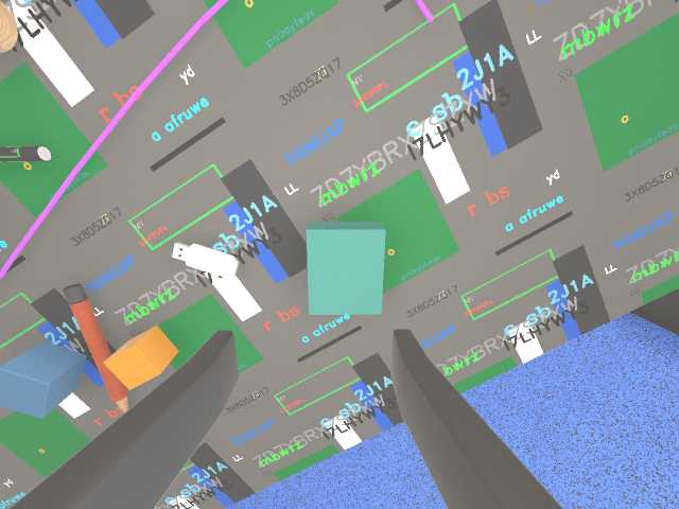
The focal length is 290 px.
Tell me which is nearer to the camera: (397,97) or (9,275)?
(397,97)

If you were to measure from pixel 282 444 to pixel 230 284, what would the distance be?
7.03 inches

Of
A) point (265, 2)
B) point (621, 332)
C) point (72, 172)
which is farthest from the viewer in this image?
point (621, 332)

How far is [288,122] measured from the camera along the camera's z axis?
20.6cm

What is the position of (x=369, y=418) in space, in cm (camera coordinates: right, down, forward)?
(3.0, 16.3, 28.5)

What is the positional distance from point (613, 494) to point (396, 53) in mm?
459

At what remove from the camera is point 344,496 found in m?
0.435

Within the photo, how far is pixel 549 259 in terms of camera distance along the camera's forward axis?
0.242 m

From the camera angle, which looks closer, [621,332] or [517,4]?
[517,4]

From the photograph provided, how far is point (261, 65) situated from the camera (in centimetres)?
19.5

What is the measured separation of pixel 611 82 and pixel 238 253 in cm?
30.3

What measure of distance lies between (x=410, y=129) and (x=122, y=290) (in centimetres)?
26.2

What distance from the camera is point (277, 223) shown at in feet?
0.743

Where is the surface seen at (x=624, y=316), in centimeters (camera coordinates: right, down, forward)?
(43.7, 9.5, 44.1)

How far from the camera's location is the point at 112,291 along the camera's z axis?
9.38 inches

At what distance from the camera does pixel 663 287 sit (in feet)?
0.831

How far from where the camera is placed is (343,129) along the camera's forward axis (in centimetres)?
20.8
